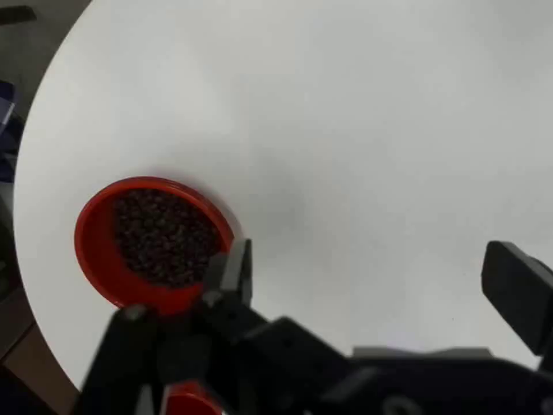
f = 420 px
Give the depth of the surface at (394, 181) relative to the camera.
About 43.6 centimetres
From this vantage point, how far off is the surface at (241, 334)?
About 9.9 centimetres
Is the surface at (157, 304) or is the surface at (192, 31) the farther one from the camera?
The surface at (157, 304)
